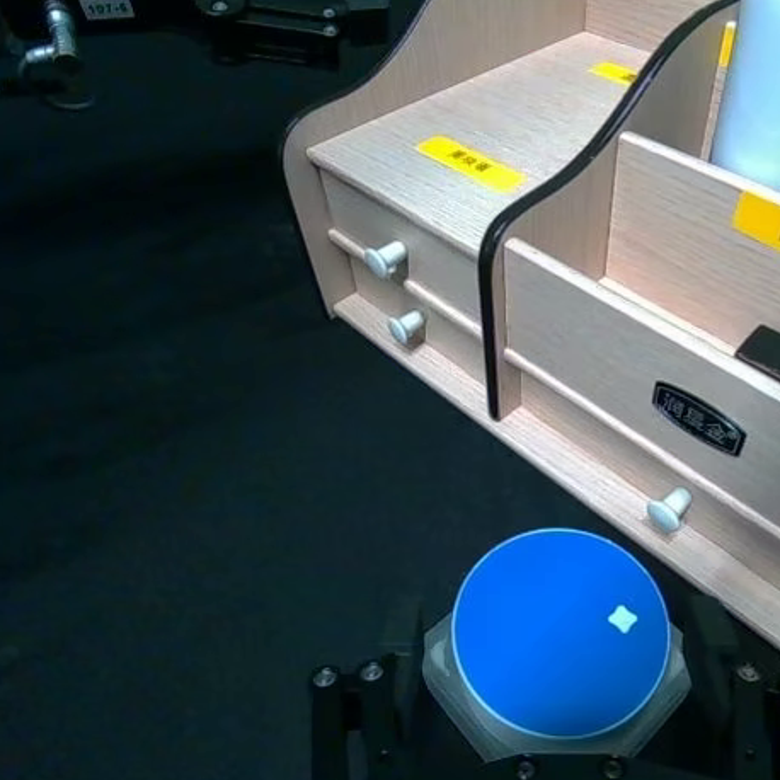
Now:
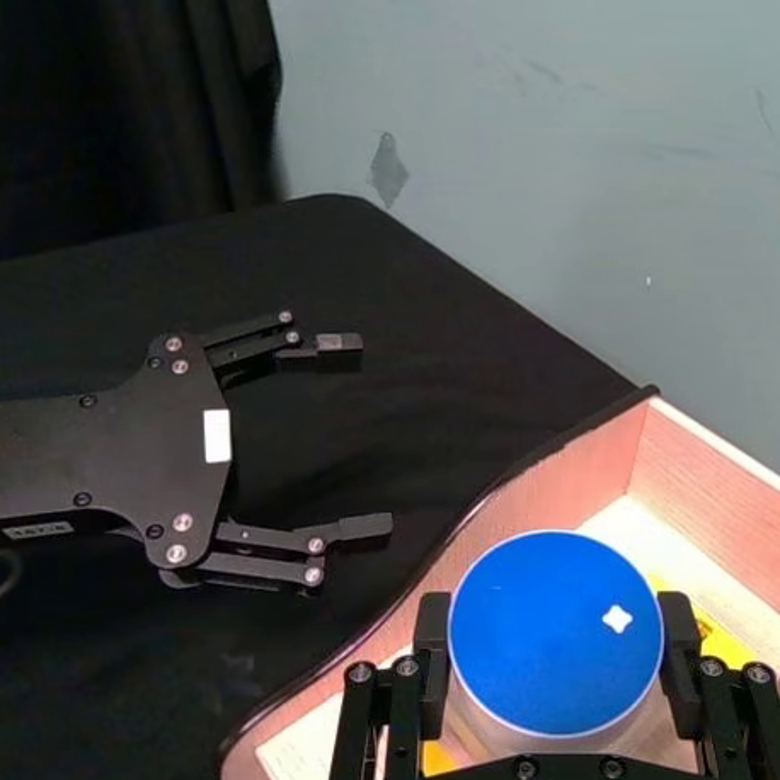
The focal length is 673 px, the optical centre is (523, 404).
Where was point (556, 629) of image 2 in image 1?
moved
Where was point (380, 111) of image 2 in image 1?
out of view
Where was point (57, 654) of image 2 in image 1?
[135, 235]
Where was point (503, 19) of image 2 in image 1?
out of view
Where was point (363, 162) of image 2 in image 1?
out of view
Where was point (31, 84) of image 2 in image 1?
out of view
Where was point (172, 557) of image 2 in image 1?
[223, 9]
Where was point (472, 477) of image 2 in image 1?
hidden
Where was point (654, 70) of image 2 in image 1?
out of view
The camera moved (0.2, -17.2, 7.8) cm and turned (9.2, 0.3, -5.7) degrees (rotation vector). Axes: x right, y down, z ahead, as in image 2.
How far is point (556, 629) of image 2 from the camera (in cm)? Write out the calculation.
Same point in image 1: it moved, so can't triangulate
Depth ≈ 14.4 cm
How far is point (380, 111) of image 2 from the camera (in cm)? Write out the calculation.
Same point in image 1: out of view, so can't triangulate
Depth ≈ 64.3 cm
